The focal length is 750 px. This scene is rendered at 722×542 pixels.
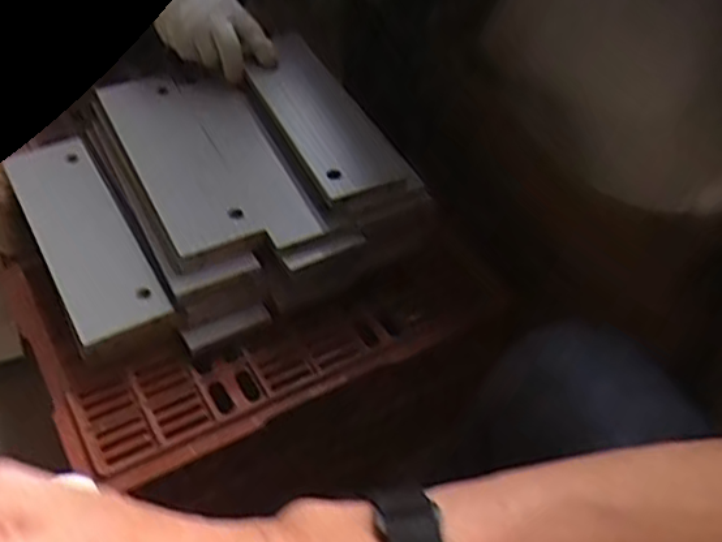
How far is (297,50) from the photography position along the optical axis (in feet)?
2.629

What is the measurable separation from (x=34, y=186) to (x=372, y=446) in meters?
0.423

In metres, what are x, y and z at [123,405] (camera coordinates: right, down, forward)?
(-0.210, 0.119, 0.662)

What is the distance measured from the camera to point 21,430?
921 millimetres

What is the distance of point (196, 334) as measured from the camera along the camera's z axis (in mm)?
691

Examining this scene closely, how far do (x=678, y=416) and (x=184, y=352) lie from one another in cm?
44.4

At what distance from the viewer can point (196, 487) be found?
76.6 cm

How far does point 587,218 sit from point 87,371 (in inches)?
18.81

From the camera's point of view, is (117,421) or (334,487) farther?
(334,487)

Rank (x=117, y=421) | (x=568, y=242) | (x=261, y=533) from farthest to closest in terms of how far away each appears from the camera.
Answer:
(x=568, y=242), (x=117, y=421), (x=261, y=533)

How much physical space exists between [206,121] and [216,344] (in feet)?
0.736

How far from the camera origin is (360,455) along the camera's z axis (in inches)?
30.71

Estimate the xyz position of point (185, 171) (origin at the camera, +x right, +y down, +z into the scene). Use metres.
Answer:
(-0.166, -0.094, 0.708)

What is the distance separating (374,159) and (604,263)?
0.788 ft

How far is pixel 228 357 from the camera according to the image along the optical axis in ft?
2.306

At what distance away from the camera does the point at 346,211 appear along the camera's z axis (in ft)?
2.293

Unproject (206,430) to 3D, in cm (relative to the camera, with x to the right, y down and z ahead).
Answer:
(-13.6, 14.0, 65.8)

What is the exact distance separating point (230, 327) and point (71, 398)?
0.151 m

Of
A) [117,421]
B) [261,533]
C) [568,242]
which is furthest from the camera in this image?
[568,242]

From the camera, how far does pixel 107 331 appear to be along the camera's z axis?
2.088ft

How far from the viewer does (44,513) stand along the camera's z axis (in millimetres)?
248

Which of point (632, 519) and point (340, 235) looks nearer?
point (632, 519)

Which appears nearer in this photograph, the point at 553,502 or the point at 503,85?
the point at 553,502
